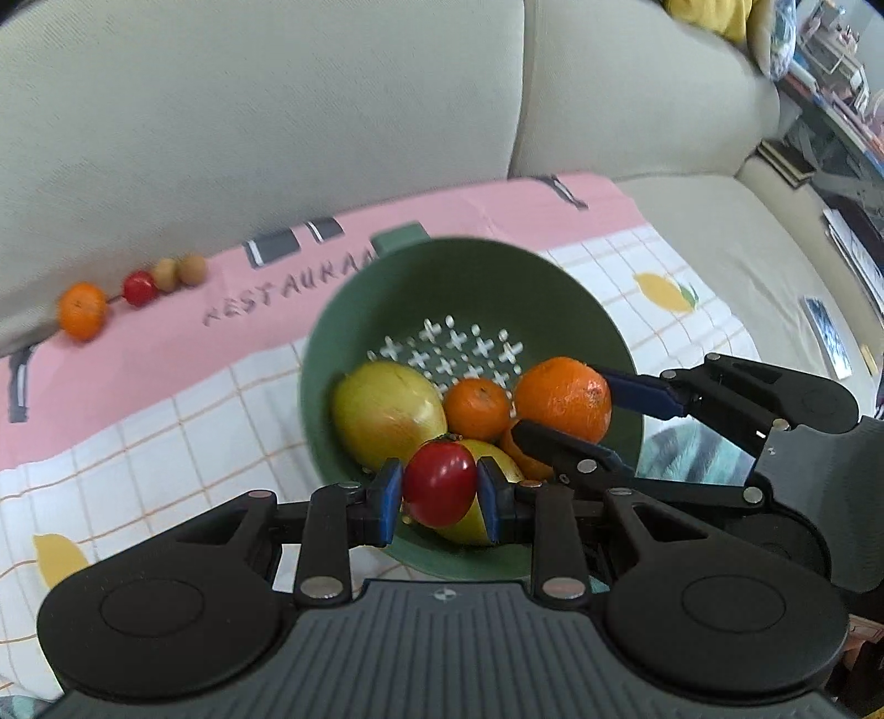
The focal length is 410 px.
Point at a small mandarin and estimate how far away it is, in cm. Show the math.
Position in the image: (475, 407)
Opposite edges: (471, 438), (483, 378)
Size in pixels = √((483 - 471)² + (438 - 378)²) = 61 px
Actual size ≈ 3.8 cm
Depth = focal length · actual size / size in pixels = 410 · 3.8 / 61 = 25.5 cm
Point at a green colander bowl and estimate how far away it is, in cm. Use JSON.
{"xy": [354, 310], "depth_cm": 22.2}
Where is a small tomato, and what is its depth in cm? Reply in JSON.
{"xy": [137, 286], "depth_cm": 25.3}
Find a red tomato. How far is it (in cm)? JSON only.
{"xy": [440, 481], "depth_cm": 12.3}
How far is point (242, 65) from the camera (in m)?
0.215
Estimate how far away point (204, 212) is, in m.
0.272
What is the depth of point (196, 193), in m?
0.258
